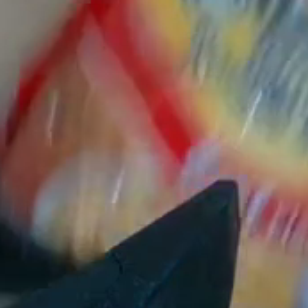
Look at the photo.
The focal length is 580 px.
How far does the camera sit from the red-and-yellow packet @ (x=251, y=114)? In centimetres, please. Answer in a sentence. The red-and-yellow packet @ (x=251, y=114) is at a depth of 19.6 cm.
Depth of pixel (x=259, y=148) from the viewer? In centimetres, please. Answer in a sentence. Relative to the camera, pixel (x=259, y=148) sits at a depth of 19.9 cm.
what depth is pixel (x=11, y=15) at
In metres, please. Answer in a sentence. The distance between the lens and pixel (x=11, y=15) is 0.244 m.
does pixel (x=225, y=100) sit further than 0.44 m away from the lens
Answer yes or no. no
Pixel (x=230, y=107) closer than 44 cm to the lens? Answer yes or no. yes
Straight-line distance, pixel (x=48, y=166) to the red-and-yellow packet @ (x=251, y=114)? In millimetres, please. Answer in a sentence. The vector from pixel (x=48, y=166) to the red-and-yellow packet @ (x=251, y=114) has a length of 78 mm.
